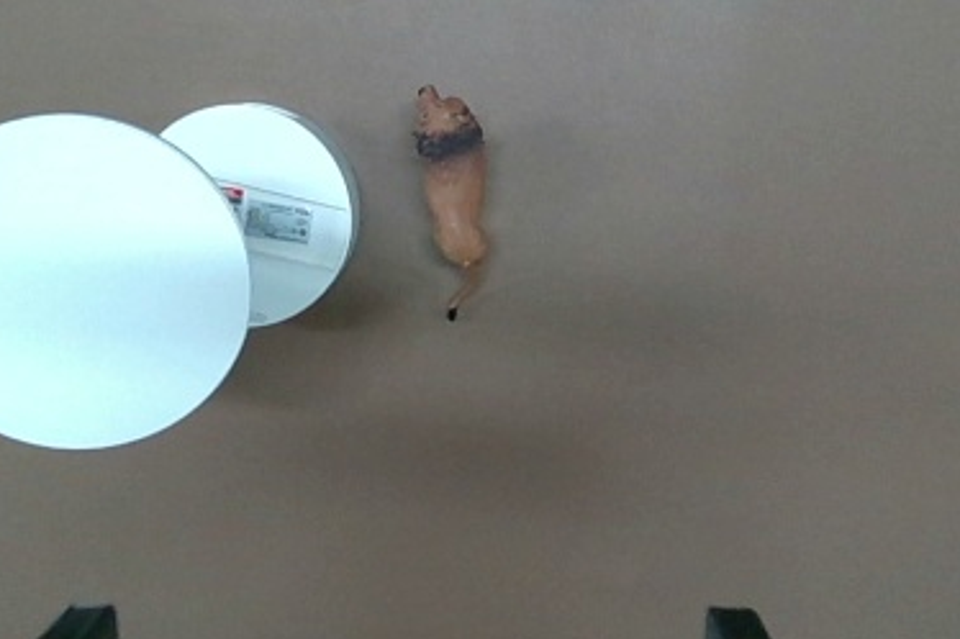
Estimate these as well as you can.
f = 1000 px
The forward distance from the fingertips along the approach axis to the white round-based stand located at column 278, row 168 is 0.359 m.
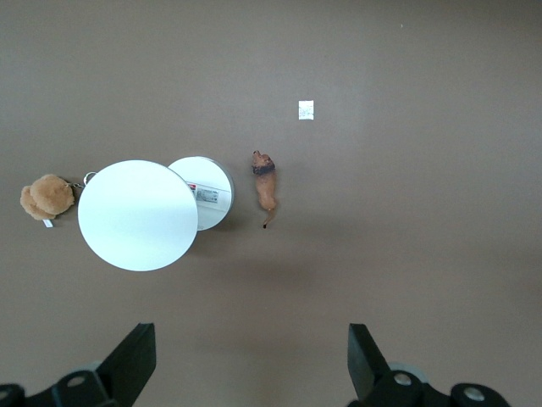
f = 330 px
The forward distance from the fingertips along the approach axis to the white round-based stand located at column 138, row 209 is 0.172 m.
